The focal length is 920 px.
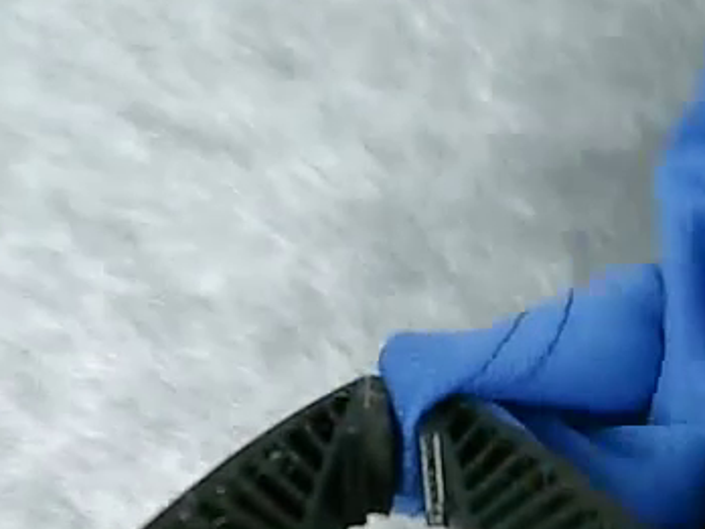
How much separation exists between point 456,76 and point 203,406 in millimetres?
105

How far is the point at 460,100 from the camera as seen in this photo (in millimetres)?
224

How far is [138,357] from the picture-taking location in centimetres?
23.8

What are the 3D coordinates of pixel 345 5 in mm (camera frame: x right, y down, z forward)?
(-2, -62, 220)

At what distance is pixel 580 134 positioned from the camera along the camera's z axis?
0.738 ft

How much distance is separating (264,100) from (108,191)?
0.145 feet

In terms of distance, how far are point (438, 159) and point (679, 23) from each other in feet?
0.22

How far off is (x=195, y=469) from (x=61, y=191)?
7.8 centimetres

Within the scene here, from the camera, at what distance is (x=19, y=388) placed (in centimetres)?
24.1

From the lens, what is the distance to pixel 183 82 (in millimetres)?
225

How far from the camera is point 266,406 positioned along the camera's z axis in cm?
24.0

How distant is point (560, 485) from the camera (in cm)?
10.4

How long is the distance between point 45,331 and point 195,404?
0.04 meters

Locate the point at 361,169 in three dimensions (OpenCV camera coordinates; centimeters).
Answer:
(0.2, -2.4, 22.8)

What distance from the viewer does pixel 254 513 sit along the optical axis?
0.10 meters

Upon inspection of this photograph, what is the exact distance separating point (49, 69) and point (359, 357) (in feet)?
0.33

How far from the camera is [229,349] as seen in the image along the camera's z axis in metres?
0.24

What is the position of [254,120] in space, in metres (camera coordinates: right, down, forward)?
(-0.024, -0.035, 0.226)
